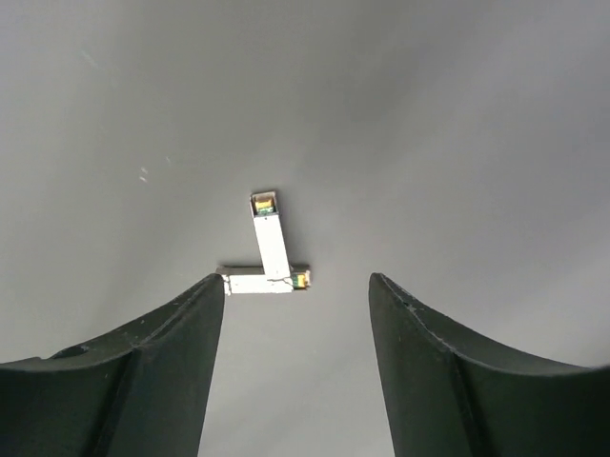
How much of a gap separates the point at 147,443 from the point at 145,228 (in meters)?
0.16

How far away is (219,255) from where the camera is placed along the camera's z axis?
22.5cm

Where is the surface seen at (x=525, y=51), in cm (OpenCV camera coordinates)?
(9.9, -8.1, 16.6)

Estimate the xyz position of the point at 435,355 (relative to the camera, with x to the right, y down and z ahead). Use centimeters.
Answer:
(2.8, 2.7, 8.0)

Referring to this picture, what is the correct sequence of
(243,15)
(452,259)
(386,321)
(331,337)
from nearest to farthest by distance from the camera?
(386,321) → (243,15) → (452,259) → (331,337)

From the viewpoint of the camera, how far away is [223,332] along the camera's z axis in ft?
0.85

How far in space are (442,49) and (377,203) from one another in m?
0.08

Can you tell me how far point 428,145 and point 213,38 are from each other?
0.11m

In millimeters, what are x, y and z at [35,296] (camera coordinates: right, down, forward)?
(-178, 43, 245)

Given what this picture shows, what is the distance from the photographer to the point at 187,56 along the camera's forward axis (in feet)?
0.55

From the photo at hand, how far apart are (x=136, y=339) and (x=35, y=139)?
0.534 ft

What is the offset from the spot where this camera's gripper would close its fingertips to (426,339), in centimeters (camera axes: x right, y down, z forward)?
(3.3, 0.6, -6.0)

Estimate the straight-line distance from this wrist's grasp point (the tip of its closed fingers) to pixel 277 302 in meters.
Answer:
0.10

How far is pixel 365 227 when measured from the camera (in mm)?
213

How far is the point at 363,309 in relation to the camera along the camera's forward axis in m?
0.25

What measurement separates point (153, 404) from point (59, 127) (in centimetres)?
16.7

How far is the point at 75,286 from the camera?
9.41 inches

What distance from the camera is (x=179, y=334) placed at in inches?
3.68

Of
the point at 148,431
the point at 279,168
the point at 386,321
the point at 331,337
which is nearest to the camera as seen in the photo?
the point at 148,431

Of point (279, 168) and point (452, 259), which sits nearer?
point (279, 168)

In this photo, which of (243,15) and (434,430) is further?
(243,15)

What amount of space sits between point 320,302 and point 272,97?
13.0 cm

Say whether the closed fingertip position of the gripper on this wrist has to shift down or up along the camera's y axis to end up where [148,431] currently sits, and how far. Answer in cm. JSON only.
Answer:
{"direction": "down", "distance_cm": 2.1}

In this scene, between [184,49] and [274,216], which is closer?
[184,49]

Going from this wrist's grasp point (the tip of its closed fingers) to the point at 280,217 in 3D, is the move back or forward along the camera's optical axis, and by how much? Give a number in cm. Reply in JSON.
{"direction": "forward", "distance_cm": 6.2}

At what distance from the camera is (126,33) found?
0.539ft

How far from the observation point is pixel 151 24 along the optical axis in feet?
0.53
